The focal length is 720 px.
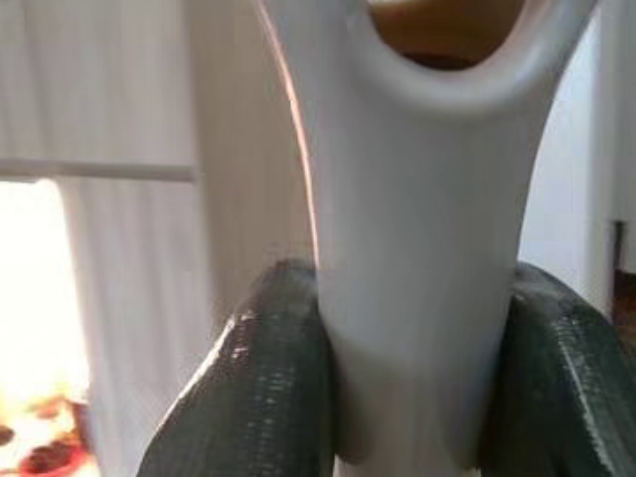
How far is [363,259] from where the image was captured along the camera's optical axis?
0.07 m

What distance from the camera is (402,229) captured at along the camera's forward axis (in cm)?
6.7

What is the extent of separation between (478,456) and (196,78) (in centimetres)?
101.5

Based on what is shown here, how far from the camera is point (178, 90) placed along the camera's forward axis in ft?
3.47

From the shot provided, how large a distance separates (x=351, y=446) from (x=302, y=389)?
24 mm

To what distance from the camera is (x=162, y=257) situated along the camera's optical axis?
3.840 ft

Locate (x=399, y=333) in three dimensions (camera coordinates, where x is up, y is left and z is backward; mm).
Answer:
(-10, -8, -73)

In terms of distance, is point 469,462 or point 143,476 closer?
point 143,476

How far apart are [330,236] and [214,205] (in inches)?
41.04

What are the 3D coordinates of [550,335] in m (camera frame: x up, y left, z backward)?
(-0.010, -0.025, -0.076)

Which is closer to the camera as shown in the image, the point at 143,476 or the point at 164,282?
the point at 143,476

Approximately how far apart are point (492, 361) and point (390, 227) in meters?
0.02

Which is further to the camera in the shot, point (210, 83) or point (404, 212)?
point (210, 83)

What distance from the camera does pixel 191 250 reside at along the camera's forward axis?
1126mm

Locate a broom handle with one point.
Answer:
(427, 83)

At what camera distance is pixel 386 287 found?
0.232ft

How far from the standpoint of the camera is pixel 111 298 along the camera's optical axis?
50.67 inches

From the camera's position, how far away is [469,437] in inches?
3.32
